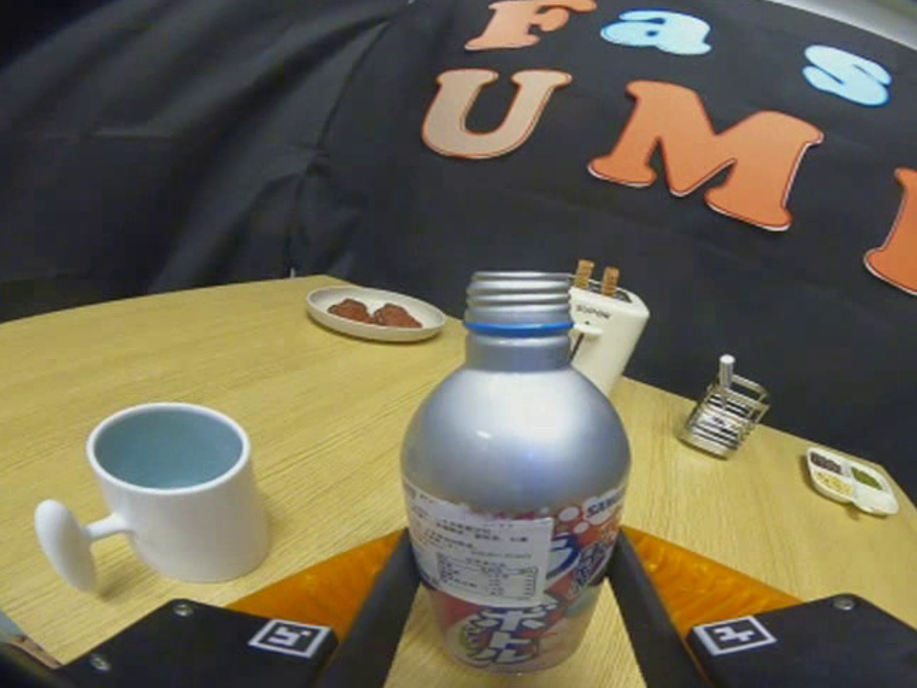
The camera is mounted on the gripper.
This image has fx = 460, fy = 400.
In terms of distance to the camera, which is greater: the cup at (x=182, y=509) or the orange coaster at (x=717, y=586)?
That's the cup.
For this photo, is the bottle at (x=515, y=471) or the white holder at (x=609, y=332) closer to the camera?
The bottle is in front.
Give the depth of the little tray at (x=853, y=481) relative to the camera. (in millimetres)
Its depth is about 466 millimetres.
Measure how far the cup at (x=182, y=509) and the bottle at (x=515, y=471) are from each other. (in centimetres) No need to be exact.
Looks like 14 centimetres.
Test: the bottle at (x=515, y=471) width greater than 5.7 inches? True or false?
false
